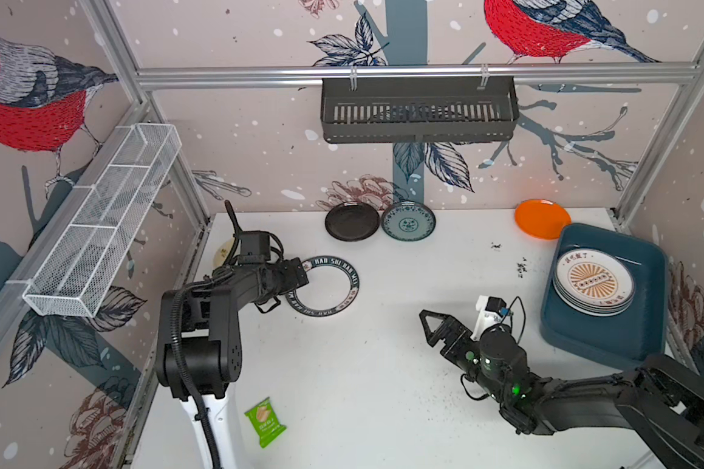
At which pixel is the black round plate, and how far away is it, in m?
(351, 223), 1.308 m
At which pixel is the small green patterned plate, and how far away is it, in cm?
(404, 220), 121.1 cm
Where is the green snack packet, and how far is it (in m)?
(262, 415), 0.861 m
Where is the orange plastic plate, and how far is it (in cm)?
(545, 220), 120.5 cm
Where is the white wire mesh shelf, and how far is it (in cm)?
(70, 281), 70.6 cm
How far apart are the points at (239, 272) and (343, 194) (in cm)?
51.8
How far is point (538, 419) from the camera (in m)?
0.661
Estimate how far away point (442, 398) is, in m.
0.897
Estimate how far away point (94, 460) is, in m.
0.827
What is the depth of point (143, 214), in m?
0.809
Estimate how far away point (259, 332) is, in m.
1.008
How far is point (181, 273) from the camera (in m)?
1.169
